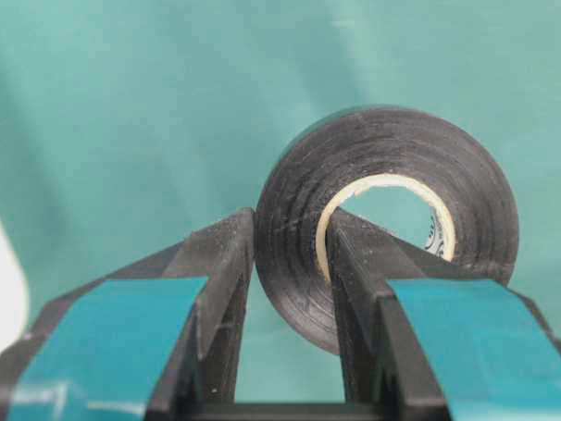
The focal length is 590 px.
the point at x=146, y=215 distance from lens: 25.5 cm
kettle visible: no
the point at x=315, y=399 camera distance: 27.1 cm
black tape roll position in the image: x=391, y=159
